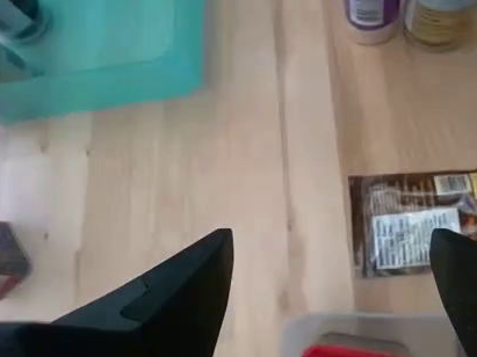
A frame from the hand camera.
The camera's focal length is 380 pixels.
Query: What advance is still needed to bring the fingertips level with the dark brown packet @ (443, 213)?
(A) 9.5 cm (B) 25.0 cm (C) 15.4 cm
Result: C
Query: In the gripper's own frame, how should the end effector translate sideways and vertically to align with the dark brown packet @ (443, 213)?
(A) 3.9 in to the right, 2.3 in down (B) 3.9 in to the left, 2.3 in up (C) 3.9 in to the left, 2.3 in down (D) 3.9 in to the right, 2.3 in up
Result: A
